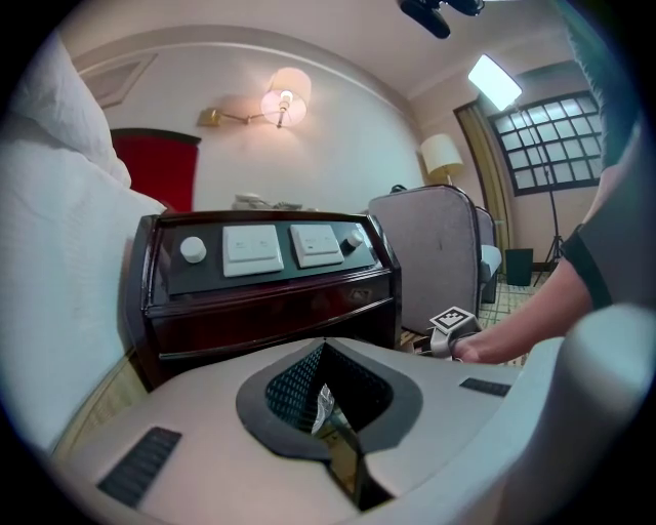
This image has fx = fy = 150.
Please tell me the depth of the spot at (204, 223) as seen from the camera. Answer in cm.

Its depth is about 22 cm.

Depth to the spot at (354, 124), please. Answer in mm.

I'd say 1021 mm.

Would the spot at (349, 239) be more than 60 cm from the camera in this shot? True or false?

false

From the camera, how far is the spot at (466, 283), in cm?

The spot at (466, 283) sits about 43 cm away.

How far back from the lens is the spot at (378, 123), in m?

1.20 m.

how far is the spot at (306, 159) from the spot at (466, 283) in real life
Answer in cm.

About 97 cm.

